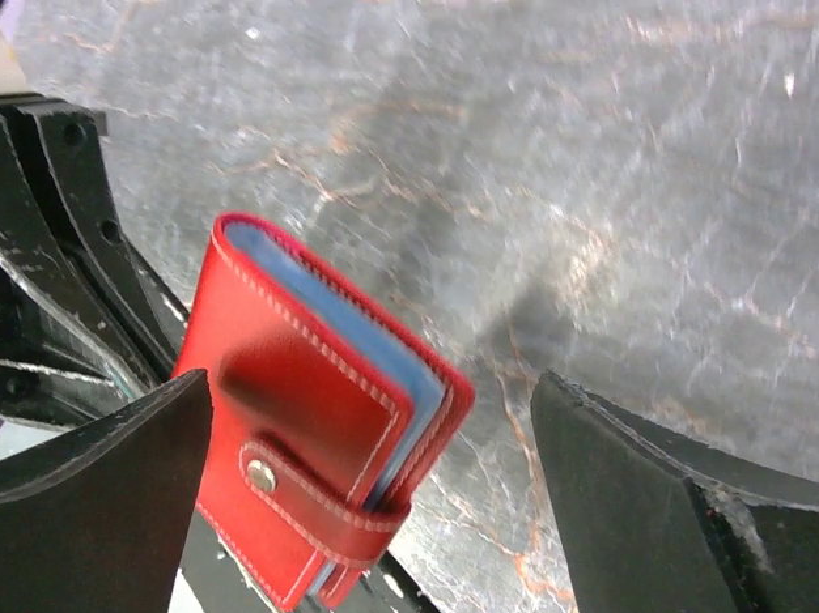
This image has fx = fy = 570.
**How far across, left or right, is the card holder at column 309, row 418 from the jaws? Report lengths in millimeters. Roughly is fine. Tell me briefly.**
For the card holder: 15 mm to the left.

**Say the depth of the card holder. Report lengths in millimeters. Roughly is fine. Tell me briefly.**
Estimated at 140 mm.

